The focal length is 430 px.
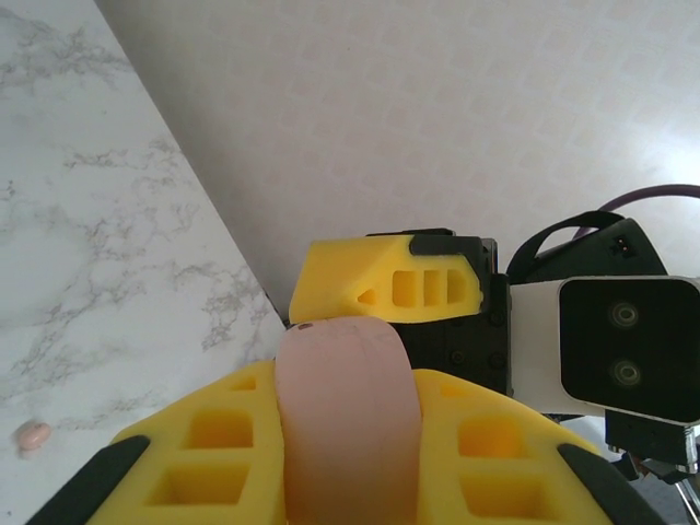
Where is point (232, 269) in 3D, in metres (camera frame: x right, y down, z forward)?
(-0.177, 0.012, 0.652)

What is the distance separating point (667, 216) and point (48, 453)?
0.780 meters

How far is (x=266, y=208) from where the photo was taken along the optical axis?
72.1cm

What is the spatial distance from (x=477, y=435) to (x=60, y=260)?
1.501 ft

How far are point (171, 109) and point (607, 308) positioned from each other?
70.9cm

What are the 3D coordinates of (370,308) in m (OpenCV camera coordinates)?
(0.006, 0.012, 0.112)

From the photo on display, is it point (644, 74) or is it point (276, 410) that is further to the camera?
point (644, 74)

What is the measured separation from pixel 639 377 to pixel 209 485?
5.24 inches

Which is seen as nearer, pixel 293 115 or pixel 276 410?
pixel 276 410

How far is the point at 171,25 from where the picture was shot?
2.080ft

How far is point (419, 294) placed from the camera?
125mm

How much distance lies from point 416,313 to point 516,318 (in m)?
0.063

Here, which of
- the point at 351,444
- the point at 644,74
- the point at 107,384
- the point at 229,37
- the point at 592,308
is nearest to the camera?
the point at 351,444

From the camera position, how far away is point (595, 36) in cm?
52.9

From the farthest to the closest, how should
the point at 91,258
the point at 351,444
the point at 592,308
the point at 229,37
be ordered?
the point at 229,37 > the point at 91,258 > the point at 592,308 > the point at 351,444

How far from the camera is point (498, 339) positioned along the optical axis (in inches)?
6.29

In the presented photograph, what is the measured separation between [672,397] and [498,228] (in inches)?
21.67

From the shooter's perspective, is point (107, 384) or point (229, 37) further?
point (229, 37)

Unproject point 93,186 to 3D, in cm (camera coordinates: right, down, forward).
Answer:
(-28.6, -8.4, 47.5)

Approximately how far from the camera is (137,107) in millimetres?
581

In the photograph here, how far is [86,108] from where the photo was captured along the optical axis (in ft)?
1.646

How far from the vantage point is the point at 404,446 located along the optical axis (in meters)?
0.067

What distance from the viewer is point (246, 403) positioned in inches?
2.79
